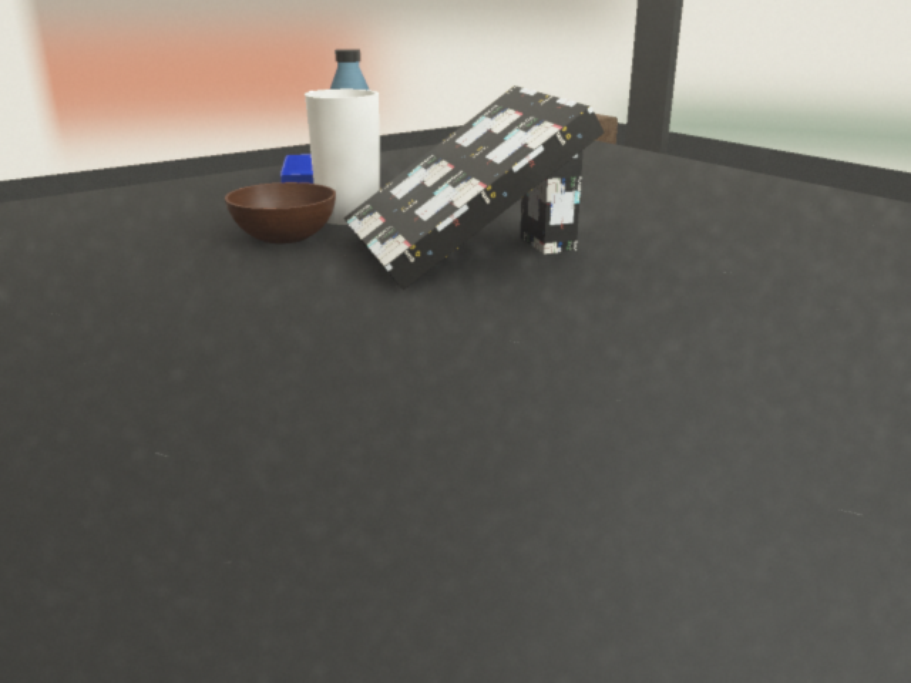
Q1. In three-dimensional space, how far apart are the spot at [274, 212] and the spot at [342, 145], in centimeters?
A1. 12.6 centimetres

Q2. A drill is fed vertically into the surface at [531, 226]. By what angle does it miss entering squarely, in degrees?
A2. 90°

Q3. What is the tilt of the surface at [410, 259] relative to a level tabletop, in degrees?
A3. 89°

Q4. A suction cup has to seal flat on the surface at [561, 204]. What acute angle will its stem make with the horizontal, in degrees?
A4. 0°

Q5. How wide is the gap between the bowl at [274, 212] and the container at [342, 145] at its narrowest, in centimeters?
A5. 0.7 centimetres

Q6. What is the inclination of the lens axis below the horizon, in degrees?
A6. 24°

